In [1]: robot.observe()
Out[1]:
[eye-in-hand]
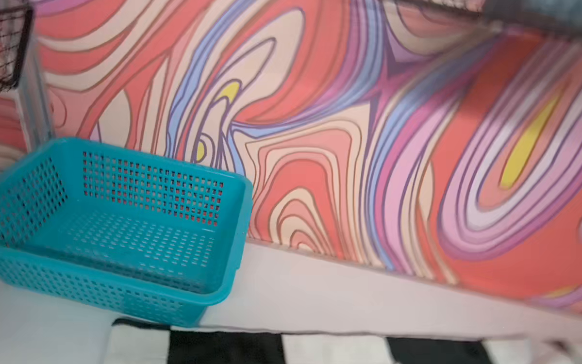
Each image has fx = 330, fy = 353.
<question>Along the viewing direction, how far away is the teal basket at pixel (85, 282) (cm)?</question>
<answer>Relative to the camera, the teal basket at pixel (85, 282) sits at a depth of 33.2cm.</answer>
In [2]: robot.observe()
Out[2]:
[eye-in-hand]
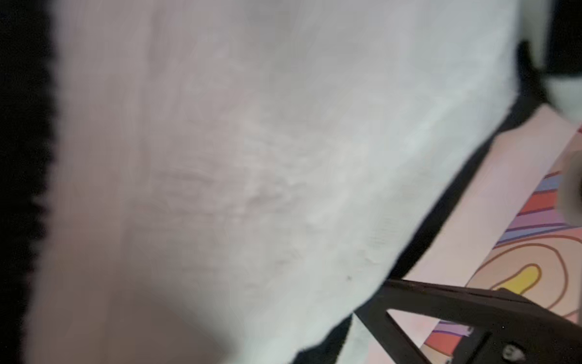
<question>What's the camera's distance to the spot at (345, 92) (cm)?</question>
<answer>In this image, the depth of the spot at (345, 92) is roughly 6.7cm.</answer>
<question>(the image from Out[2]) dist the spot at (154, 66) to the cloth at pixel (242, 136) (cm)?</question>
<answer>The spot at (154, 66) and the cloth at pixel (242, 136) are 1.8cm apart.</answer>
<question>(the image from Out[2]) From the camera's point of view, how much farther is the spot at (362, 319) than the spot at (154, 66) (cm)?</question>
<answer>From the viewpoint, the spot at (362, 319) is farther than the spot at (154, 66) by approximately 12.4cm.</answer>
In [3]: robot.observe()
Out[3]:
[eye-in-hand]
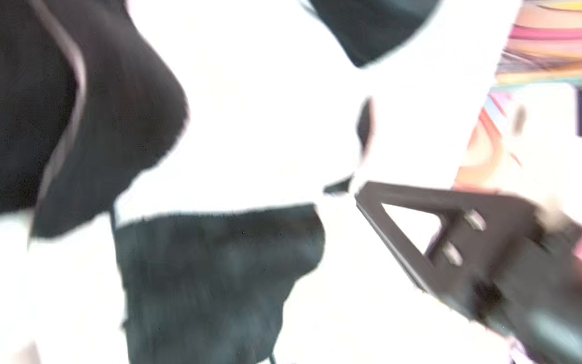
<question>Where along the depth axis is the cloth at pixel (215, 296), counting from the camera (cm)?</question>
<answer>The cloth at pixel (215, 296) appears at a camera distance of 19.4cm.</answer>
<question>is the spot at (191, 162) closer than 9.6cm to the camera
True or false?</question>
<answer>false</answer>
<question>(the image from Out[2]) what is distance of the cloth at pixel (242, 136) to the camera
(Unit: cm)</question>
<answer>The camera's distance to the cloth at pixel (242, 136) comes out to 5.8cm.</answer>
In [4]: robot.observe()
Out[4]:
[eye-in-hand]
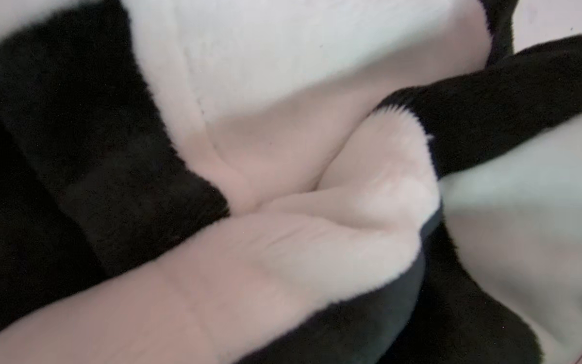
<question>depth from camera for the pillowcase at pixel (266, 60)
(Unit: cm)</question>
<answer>The distance between the lens and the pillowcase at pixel (266, 60) is 10.4cm.</answer>
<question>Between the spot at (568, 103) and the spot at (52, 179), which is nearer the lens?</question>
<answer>Between the spot at (568, 103) and the spot at (52, 179), the nearer to the camera turns out to be the spot at (52, 179).</answer>
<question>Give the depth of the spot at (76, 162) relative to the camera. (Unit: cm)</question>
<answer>The estimated depth of the spot at (76, 162) from the camera is 7.9cm.</answer>
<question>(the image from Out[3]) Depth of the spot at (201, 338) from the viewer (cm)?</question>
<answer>The distance from the camera to the spot at (201, 338) is 19.6cm.</answer>
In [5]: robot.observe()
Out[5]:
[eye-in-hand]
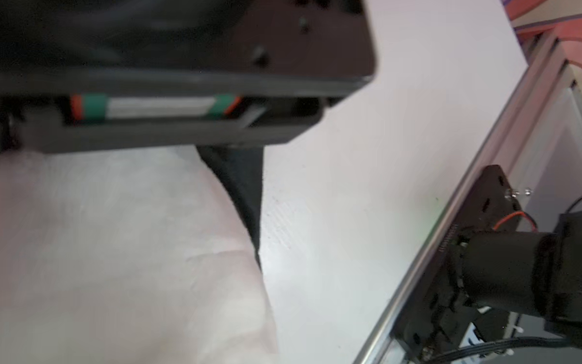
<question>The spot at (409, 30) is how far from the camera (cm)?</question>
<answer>The distance between the lens and the spot at (409, 30) is 32.2cm.</answer>
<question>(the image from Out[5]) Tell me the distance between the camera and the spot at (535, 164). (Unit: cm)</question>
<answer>The spot at (535, 164) is at a depth of 42.9cm.</answer>
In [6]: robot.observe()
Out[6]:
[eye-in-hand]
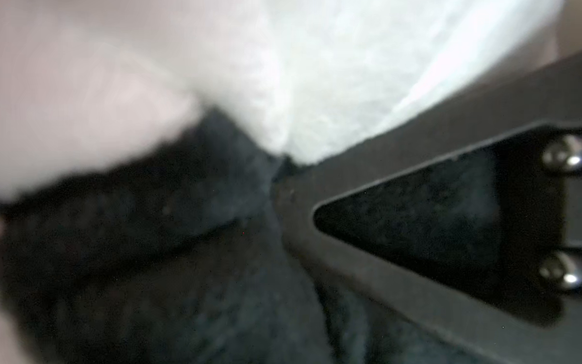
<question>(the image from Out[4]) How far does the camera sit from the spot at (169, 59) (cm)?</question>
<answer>Judging by eye, the spot at (169, 59) is 8.9cm from the camera.</answer>
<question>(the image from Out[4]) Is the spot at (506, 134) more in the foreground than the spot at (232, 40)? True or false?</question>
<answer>false</answer>
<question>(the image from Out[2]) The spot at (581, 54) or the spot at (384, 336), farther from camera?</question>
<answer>Between the spot at (384, 336) and the spot at (581, 54), the one that lies farther from the camera is the spot at (384, 336).</answer>
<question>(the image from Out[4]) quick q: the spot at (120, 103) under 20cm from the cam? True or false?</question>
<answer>true</answer>
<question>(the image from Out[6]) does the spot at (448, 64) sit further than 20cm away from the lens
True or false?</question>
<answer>false</answer>
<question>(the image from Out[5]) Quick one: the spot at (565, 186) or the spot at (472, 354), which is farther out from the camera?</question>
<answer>From the camera's viewpoint, the farther of the spot at (472, 354) and the spot at (565, 186) is the spot at (565, 186).</answer>
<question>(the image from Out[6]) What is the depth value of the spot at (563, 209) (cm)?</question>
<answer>The spot at (563, 209) is at a depth of 7.6cm.</answer>
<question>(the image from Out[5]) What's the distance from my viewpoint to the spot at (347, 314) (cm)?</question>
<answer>The distance between the lens and the spot at (347, 314) is 25.5cm.</answer>
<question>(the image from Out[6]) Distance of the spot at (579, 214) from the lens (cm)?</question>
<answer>Measured from the camera, the spot at (579, 214) is 7.4cm away.</answer>
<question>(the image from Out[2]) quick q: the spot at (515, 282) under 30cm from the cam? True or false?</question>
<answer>false</answer>
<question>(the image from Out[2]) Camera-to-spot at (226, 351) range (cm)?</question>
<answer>Measured from the camera, the spot at (226, 351) is 9.2cm away.</answer>
